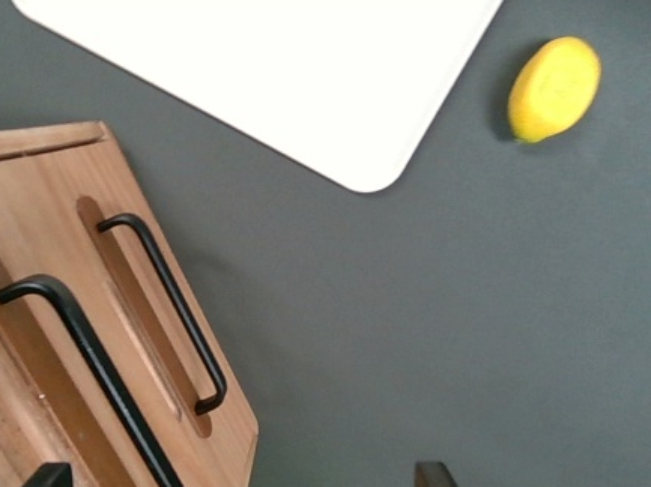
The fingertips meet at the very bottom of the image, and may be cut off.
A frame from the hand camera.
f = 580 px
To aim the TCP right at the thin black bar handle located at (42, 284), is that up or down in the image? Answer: Up in the wrist-cam view.
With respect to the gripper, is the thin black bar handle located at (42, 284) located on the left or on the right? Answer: Looks like left.
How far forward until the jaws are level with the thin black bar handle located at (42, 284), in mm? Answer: The thin black bar handle located at (42, 284): 128 millimeters.
